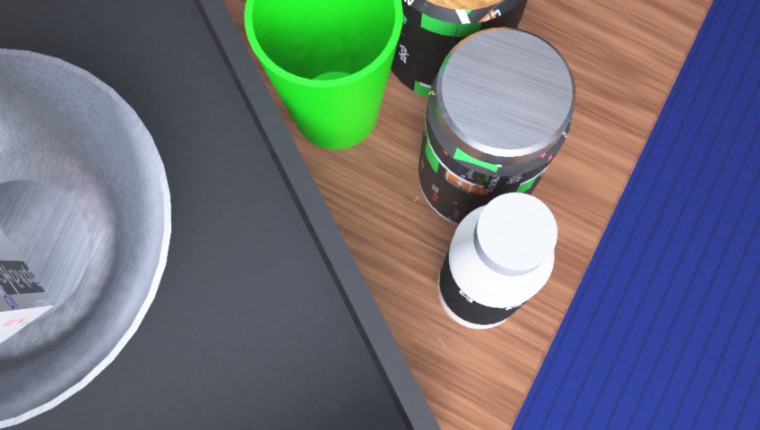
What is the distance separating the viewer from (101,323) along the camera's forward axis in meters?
0.394

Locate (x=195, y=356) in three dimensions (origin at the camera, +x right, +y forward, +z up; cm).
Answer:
(-9.2, 40.7, -7.1)

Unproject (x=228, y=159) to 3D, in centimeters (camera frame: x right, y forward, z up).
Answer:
(-8.1, 43.4, 3.0)

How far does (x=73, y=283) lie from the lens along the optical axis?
0.412 meters

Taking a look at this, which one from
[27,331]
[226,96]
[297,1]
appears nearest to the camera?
[297,1]

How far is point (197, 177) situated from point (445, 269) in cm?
14.9

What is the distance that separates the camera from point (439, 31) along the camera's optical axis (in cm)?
36.8

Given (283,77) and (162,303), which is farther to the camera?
(162,303)

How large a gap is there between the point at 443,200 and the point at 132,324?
15.6cm

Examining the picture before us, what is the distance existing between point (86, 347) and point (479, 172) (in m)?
0.206

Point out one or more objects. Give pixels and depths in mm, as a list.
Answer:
- cup [327, 55]: 430 mm

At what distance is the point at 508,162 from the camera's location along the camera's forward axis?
12.89 inches

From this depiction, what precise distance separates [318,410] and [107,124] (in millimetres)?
178

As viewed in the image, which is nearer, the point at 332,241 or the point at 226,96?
the point at 332,241

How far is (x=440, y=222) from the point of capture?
42.8 cm

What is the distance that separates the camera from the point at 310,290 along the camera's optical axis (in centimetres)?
41.5

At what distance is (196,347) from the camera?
408mm

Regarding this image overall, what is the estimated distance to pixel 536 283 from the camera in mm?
328
